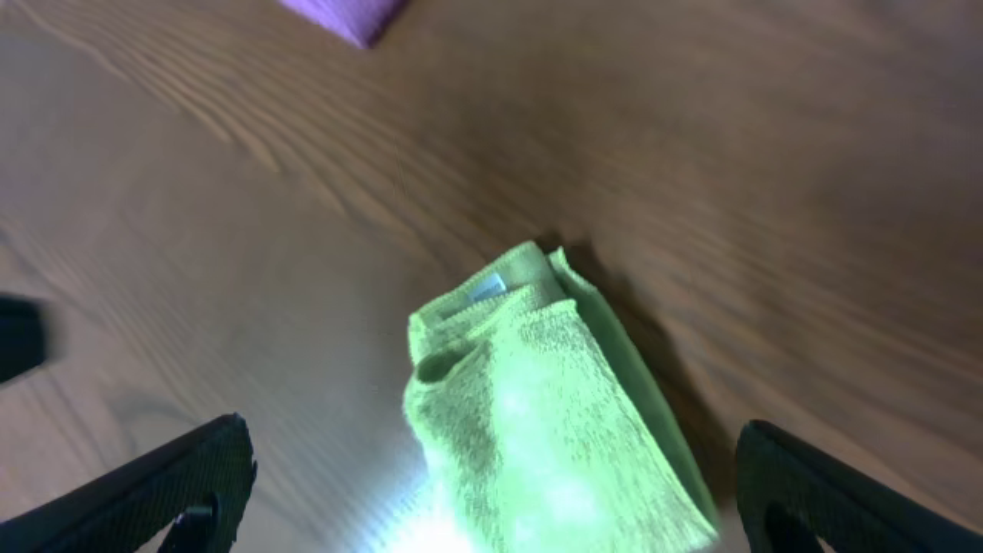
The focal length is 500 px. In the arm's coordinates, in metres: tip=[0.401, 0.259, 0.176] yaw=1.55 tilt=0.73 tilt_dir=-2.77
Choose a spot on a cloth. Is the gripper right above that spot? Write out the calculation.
Cloth: pixel (561, 463)
Where the gripper would land: (588, 422)
Error right in the image ~ -0.014 m
Error up in the image ~ -0.017 m
Image right, in the arm's axes = (cos(yaw), sin(yaw)) = (cos(1.55), sin(1.55)) = (0.021, 1.000)
Image up, in the arm's axes = (-sin(yaw), cos(yaw)) = (-1.000, 0.021)
Move = error right * image right + error up * image up = -0.014 * (0.021, 1.000) + (-0.017) * (-1.000, 0.021) = (0.017, -0.014) m
Target = tip + move = (0.401, 0.259) + (0.017, -0.014) = (0.418, 0.245) m
Length of the move = sqrt(0.017**2 + (-0.014)**2) = 0.022 m
Lined up (within 0.02 m)? 0.022 >= 0.02, so no
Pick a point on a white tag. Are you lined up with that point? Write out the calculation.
White tag: pixel (489, 286)
Where the gripper would land: (588, 422)
Error right in the image ~ -0.054 m
Error up in the image ~ 0.070 m
Image right, in the arm's axes = (cos(yaw), sin(yaw)) = (cos(1.55), sin(1.55)) = (0.021, 1.000)
Image up, in the arm's axes = (-sin(yaw), cos(yaw)) = (-1.000, 0.021)
Move = error right * image right + error up * image up = -0.054 * (0.021, 1.000) + 0.070 * (-1.000, 0.021) = (-0.071, -0.053) m
Target = tip + move = (0.401, 0.259) + (-0.071, -0.053) = (0.330, 0.206) m
Length of the move = sqrt((-0.071)**2 + (-0.053)**2) = 0.089 m
Lined up (within 0.02 m)? 0.089 >= 0.02, so no
